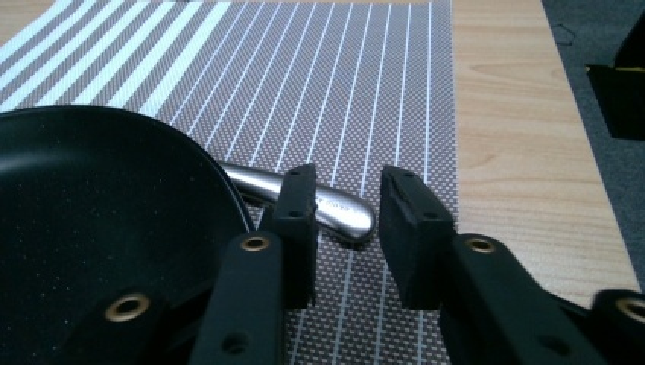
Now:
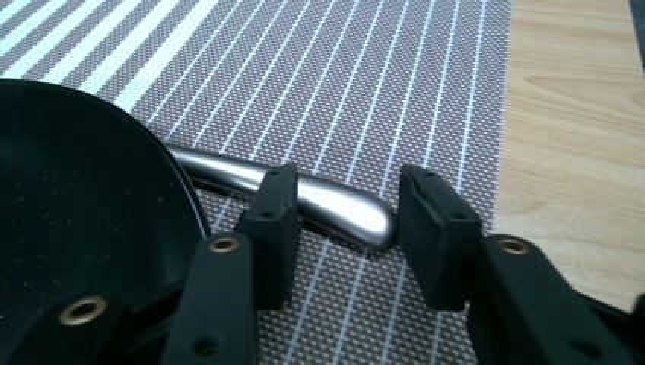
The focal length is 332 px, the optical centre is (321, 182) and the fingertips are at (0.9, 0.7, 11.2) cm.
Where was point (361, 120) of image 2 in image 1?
[340, 124]
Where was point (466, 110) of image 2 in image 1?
[425, 107]
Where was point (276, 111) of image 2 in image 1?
[269, 119]
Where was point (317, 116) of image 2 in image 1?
[303, 122]
